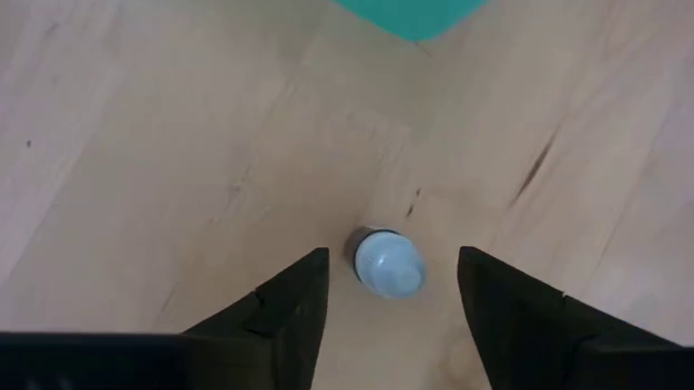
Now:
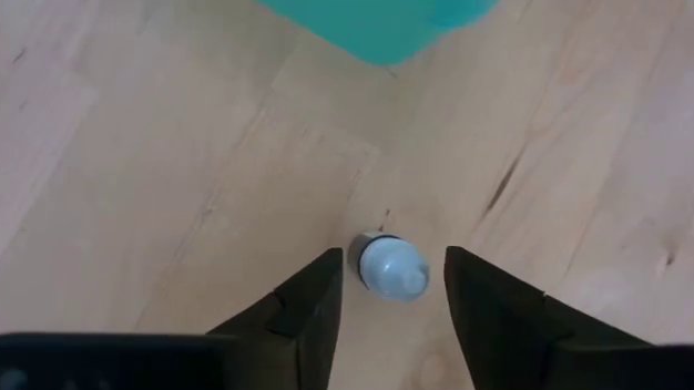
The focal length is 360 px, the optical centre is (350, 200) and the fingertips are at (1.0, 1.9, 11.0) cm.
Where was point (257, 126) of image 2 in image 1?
[284, 105]
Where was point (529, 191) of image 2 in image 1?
[563, 173]
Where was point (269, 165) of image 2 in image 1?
[296, 145]
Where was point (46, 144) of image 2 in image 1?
[75, 121]
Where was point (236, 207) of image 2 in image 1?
[262, 189]
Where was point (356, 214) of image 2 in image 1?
[384, 196]
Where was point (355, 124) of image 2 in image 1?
[383, 102]
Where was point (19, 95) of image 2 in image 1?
[50, 71]
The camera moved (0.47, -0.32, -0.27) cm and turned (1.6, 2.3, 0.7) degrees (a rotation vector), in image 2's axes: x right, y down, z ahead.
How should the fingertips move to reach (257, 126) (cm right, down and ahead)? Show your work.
Same point in image 1: (284, 105)
Lens distortion: small
Corrected for the turn = (284, 105) rotated by (-1.6, -2.3, -0.7) degrees = (268, 116)
Parallax in x = 268 - 257 = 11 px
Pixels from centre = 268 - 350 = -82 px
Depth = (focal length * move right - pixels from centre * move ahead) / parallax = (360 * 0.47 - (-82) * (-0.27)) / 11 = (169.2 - 22.14) / 11 = 147.06 / 11 = 13.4 cm
Right of the camera = (x - centre x) * depth / focal length = (257 - 350) * 13.4 / 360 = -3.5 cm
Down from the camera = (y - centre y) * depth / focal length = (126 - 200) * 13.4 / 360 = -2.8 cm
From the fingertips = (right, down, depth) - fingertips = (-3.5, -2.8, 13.4) - (1.0, 1.9, 11.0) = (-4.5, -4.7, 2.4) cm
Would closing now pinch that exact spot? no
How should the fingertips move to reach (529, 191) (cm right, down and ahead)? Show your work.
Same point in image 1: (563, 173)
Lens distortion: small, but the shift is too small to rely on once the turn is undone
Depth by eye ~ 14.4 cm
Right of the camera = (x - centre x) * depth / focal length = (529 - 350) * 14.4 / 360 = 7.2 cm
Down from the camera = (y - centre y) * depth / focal length = (191 - 200) * 14.4 / 360 = -0.4 cm
From the fingertips = (right, down, depth) - fingertips = (7.2, -0.4, 14.4) - (1.0, 1.9, 11.0) = (6.2, -2.3, 3.4) cm
Would closing now pinch that exact spot? no
